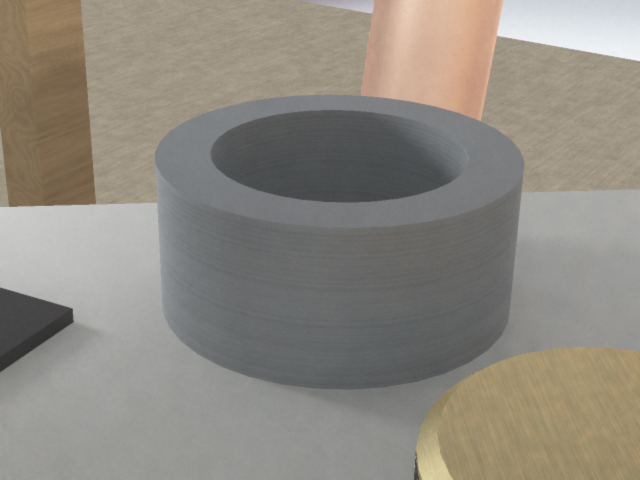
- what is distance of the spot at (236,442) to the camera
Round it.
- 28 cm
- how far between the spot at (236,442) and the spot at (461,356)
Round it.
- 7 cm
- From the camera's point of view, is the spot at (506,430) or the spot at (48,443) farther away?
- The spot at (48,443)
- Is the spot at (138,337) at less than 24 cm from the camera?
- No
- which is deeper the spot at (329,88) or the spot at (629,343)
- The spot at (329,88)
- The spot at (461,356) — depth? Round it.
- 31 cm
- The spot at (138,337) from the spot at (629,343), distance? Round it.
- 14 cm
